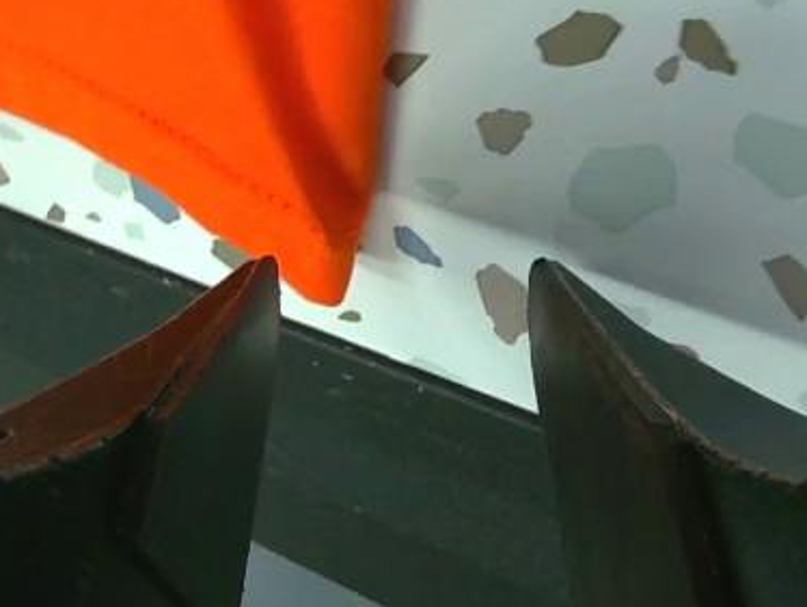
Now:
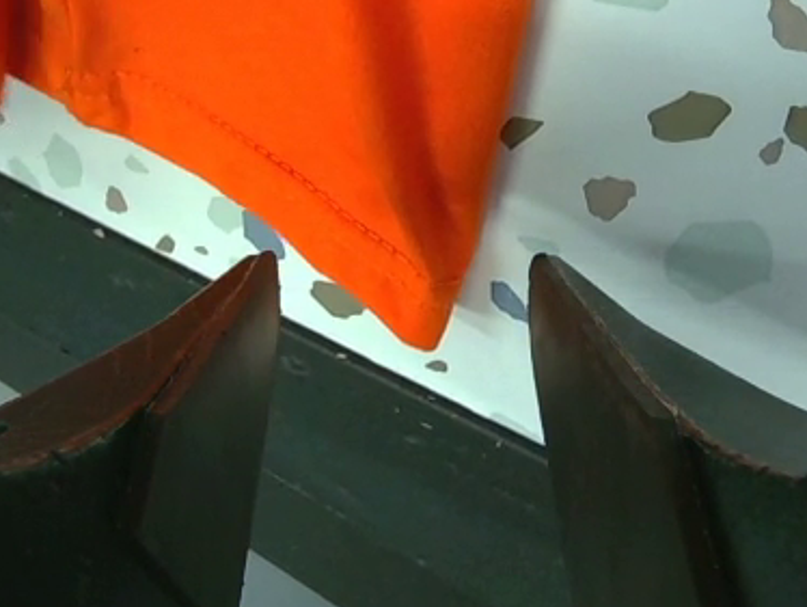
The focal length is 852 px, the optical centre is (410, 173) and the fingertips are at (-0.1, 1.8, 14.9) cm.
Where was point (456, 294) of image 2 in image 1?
[358, 244]
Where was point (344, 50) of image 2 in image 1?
out of view
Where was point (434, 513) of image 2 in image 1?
[365, 460]
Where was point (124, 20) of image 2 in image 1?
out of view
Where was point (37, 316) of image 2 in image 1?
out of view
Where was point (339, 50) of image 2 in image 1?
out of view
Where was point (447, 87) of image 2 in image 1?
[321, 28]
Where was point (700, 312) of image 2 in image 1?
[609, 242]
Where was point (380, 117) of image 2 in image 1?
[251, 65]
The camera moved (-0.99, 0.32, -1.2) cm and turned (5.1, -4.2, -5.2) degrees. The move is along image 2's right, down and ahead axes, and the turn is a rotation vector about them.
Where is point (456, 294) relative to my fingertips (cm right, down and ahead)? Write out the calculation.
In image 1: (358, 244)
Lens distortion: small
With the camera's turn undone = (358, 244) rotated by (-5.1, 4.2, 5.2) degrees = (411, 319)
Shift in x = 411 - 456 = -45 px
Pixels from centre = 411 - 410 = 1 px
Depth = (focal length · move right - pixels from centre · move ahead) / shift = (852 · (-0.99) - 1 · (-1.2)) / (-45) = (-843.48 - (-1.2)) / (-45) = -842.28 / (-45) = 18.7 cm
Right of the camera = (x - centre x) · depth / focal length = (456 - 410) · 18.7 / 852 = 1.0 cm
Down from the camera = (y - centre y) · depth / focal length = (294 - 173) · 18.7 / 852 = 2.7 cm
From the fingertips = (right, down, depth) - fingertips = (1.0, 2.7, 18.7) - (-0.1, 1.8, 14.9) = (1.1, 0.9, 3.8) cm
Is that point where the fingertips would close? no
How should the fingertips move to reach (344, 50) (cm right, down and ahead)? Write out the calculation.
In image 1: out of view, so can't triangulate
Depth by eye ≈ 15.6 cm
Right of the camera = (x - centre x) · depth / focal length = (344 - 410) · 15.6 / 852 = -1.2 cm
Down from the camera = (y - centre y) · depth / focal length = (50 - 173) · 15.6 / 852 = -2.3 cm
From the fingertips = (right, down, depth) - fingertips = (-1.2, -2.3, 15.6) - (-0.1, 1.8, 14.9) = (-1.1, -4.1, 0.7) cm
Is that point where the fingertips would close? no
